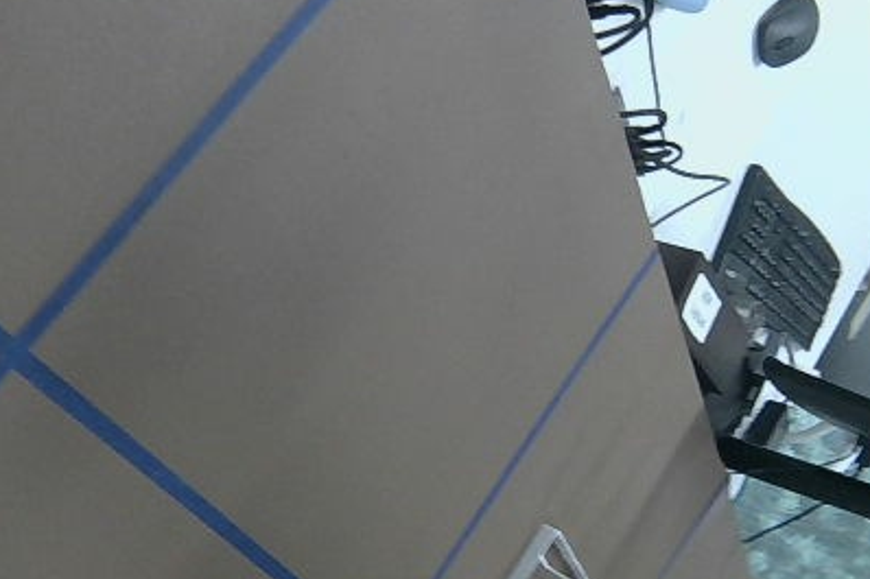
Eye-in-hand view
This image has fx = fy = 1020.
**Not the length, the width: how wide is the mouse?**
9.0 centimetres

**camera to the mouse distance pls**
109.6 centimetres

